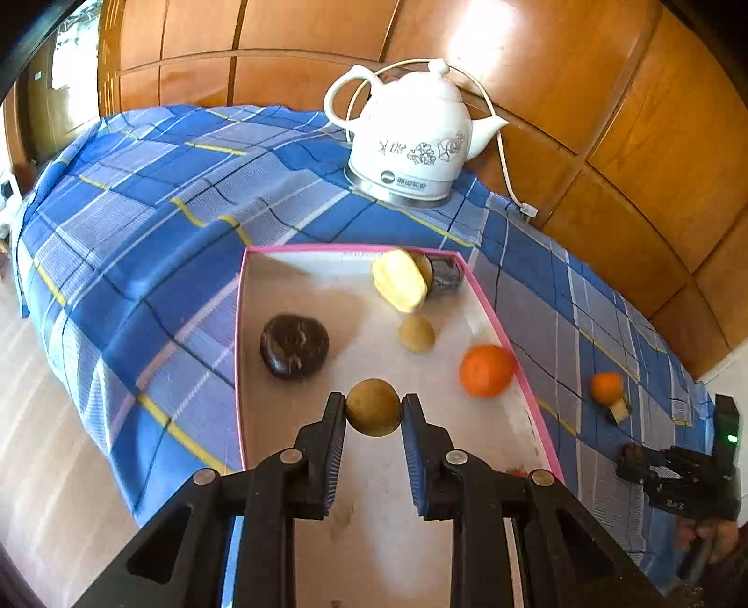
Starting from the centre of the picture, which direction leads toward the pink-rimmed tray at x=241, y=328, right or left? left
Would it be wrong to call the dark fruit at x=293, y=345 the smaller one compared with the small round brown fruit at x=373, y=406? yes
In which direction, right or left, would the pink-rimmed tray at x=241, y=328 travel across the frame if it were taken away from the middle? left
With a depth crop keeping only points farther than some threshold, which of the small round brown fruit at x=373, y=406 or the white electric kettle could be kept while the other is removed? the white electric kettle
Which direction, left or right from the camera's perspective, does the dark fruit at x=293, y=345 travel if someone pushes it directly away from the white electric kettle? left
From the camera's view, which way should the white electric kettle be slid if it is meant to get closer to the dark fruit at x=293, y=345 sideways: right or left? left
